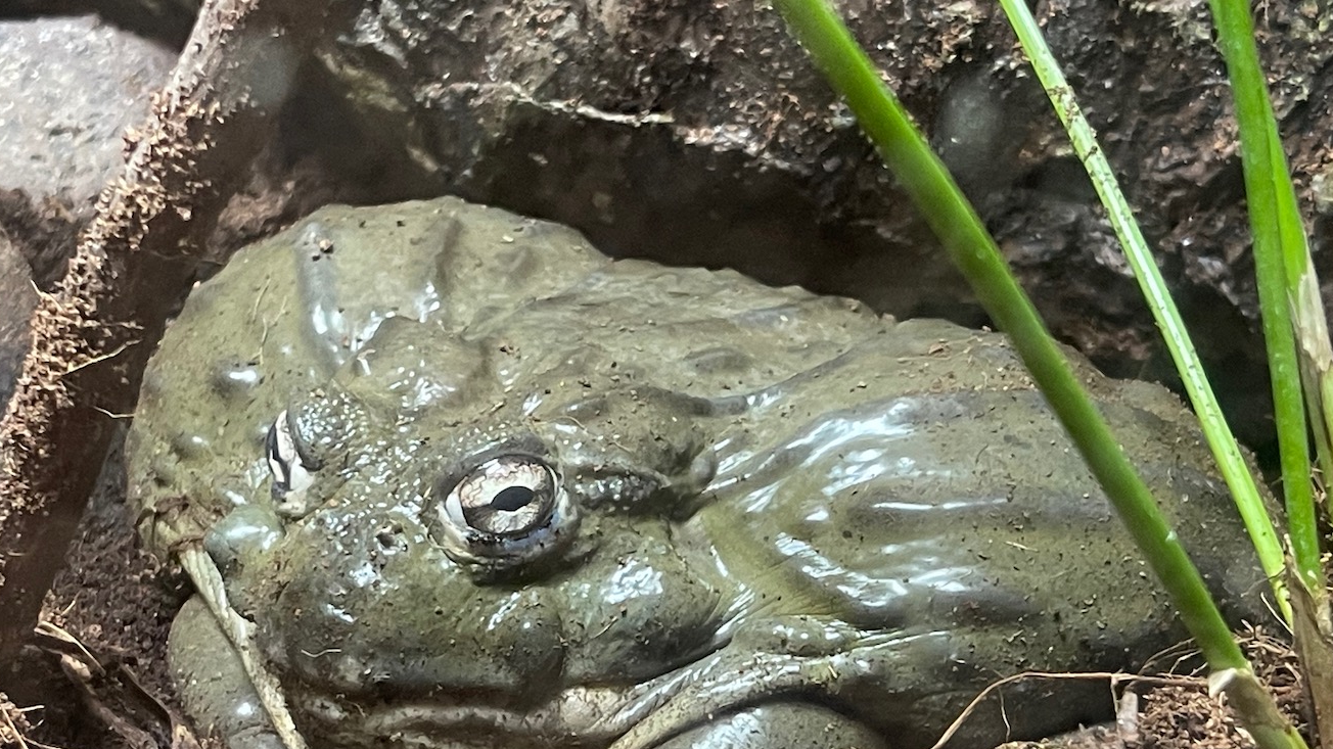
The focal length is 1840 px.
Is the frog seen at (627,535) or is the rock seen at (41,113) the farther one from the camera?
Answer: rock
